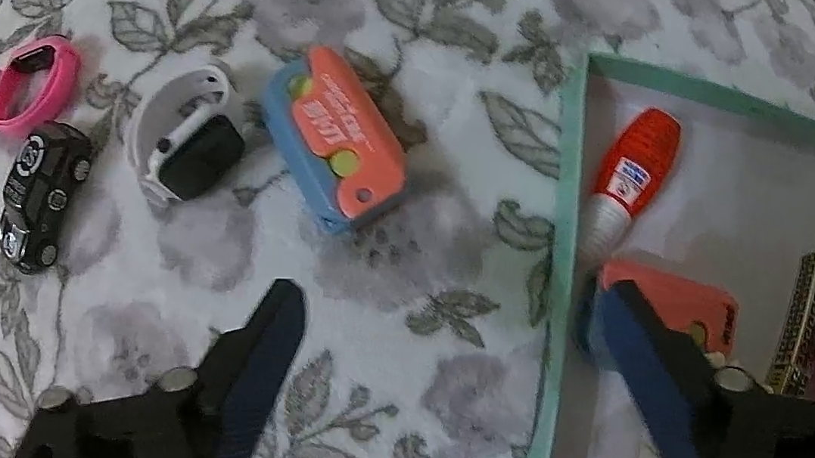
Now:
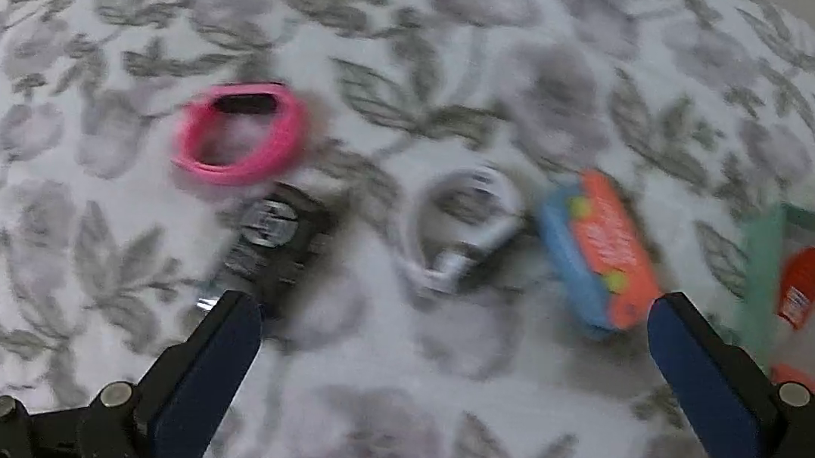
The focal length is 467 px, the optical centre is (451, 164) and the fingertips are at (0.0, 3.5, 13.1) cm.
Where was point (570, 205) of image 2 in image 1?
[291, 87]
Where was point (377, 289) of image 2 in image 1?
[126, 204]
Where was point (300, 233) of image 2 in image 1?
[49, 159]
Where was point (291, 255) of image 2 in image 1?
[46, 182]
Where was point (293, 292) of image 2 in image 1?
[65, 219]
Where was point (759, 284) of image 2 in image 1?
[570, 156]
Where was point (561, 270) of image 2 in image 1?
[286, 159]
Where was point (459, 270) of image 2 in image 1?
[158, 167]
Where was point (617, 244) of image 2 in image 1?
[343, 120]
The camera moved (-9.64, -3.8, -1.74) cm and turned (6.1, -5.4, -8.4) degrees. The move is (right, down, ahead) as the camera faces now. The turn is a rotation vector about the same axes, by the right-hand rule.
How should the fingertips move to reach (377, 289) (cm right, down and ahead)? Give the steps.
In image 1: (126, 204)
Lens distortion: too large to triangulate
Depth ≈ 19.6 cm
Right of the camera ≈ -3.2 cm
Down from the camera ≈ 5.4 cm
Offset = (right, down, depth) - fingertips = (-3.2, 5.4, 19.6) - (0.0, 3.5, 13.1) = (-3.2, 1.9, 6.5) cm
Between the fingers? no
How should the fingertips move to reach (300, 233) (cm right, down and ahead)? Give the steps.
In image 1: (49, 159)
Lens distortion: too large to triangulate
Depth ≈ 18.1 cm
Right of the camera ≈ -6.1 cm
Down from the camera ≈ 2.8 cm
Offset = (right, down, depth) - fingertips = (-6.1, 2.8, 18.1) - (0.0, 3.5, 13.1) = (-6.1, -0.7, 5.0) cm
Between the fingers? no
